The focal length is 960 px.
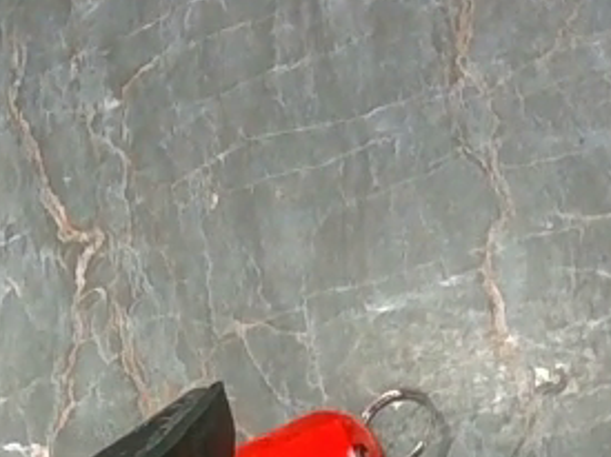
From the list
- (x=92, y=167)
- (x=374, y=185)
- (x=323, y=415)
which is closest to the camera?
(x=323, y=415)

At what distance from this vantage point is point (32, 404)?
8.21 inches

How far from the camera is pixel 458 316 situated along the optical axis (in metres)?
0.187

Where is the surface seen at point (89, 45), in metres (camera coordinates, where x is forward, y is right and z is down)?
(0.242, -0.050, -0.043)

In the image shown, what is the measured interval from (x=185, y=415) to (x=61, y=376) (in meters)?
0.086

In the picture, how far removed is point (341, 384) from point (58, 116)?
0.321 ft

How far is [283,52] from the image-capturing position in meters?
0.224

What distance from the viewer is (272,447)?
0.185 metres

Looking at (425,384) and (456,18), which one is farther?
(456,18)

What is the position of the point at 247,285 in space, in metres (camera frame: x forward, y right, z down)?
(0.204, -0.011, 0.012)

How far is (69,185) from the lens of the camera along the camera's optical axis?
0.228 metres

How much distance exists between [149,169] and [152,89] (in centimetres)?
2.1

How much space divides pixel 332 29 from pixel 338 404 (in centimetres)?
8.7

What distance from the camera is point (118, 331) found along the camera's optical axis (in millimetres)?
209

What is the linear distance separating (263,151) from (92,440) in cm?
7.1

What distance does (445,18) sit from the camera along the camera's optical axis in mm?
215

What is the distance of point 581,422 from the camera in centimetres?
17.1

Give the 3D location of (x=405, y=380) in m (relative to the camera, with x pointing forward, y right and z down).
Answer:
(0.185, 0.020, 0.030)

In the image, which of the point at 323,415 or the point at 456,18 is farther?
the point at 456,18

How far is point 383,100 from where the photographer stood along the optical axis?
0.694 feet

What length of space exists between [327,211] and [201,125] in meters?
0.039

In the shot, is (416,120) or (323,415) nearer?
(323,415)

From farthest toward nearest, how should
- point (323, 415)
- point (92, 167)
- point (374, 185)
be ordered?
point (92, 167)
point (374, 185)
point (323, 415)
